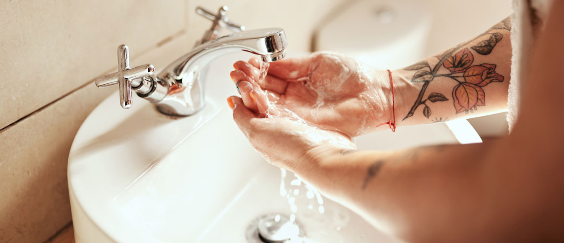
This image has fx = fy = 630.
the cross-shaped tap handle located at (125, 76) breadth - 5.3 cm
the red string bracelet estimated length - 6.8 cm
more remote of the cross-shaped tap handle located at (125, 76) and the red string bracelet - the red string bracelet
